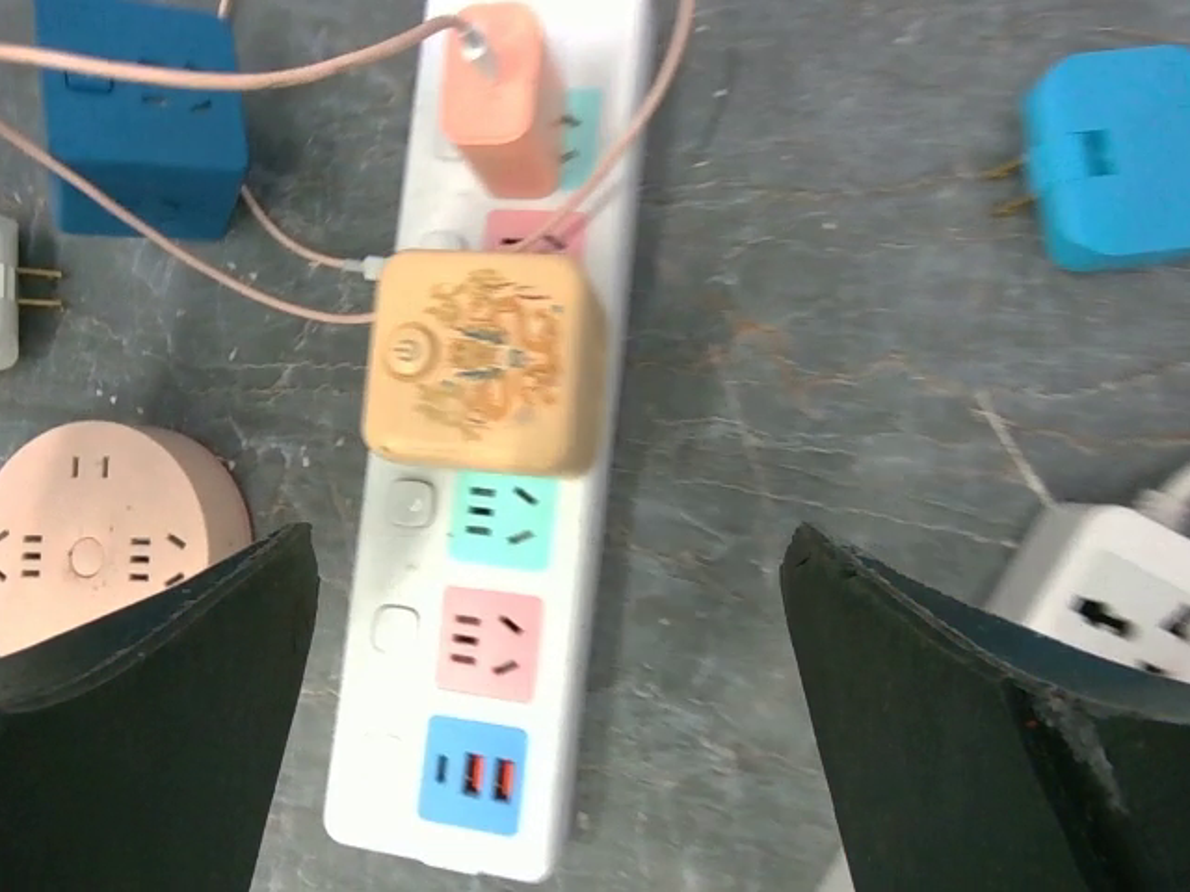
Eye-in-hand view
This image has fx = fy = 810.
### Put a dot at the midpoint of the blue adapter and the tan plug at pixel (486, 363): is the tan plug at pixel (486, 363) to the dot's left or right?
Right.

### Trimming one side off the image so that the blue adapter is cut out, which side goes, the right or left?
Left.

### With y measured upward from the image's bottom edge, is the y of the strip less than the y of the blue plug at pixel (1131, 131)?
Yes.

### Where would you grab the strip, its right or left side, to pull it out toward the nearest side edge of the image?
Left.

